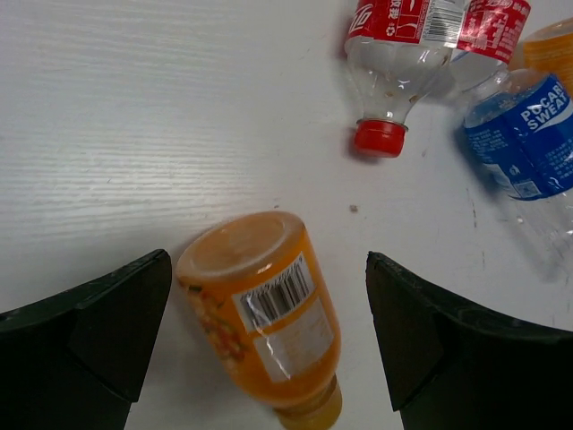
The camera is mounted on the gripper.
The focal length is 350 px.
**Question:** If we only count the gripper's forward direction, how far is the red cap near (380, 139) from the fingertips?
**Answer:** 9.1 cm

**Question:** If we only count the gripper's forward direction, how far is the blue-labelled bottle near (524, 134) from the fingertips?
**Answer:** 10.5 cm

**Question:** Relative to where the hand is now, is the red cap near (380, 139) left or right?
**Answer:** right

